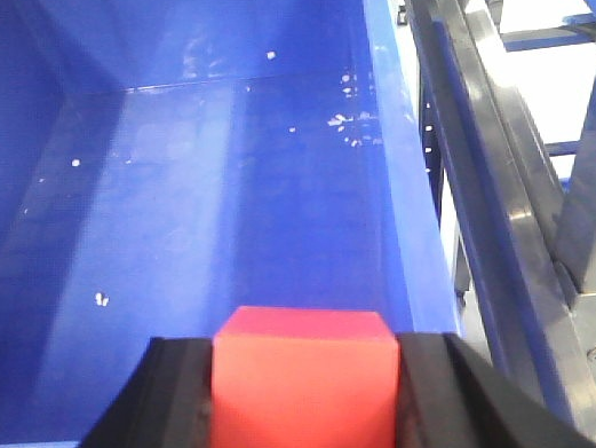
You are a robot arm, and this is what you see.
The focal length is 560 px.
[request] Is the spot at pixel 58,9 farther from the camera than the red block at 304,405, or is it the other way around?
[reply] It's the spot at pixel 58,9.
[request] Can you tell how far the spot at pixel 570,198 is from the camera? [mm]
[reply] It's 343 mm away.
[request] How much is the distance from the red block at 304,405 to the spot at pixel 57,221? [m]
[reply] Looks like 0.443 m.
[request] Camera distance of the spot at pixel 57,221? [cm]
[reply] The depth is 49.0 cm.
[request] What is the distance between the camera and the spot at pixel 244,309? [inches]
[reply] About 4.8 in from the camera.
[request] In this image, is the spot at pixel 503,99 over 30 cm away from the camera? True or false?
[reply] true
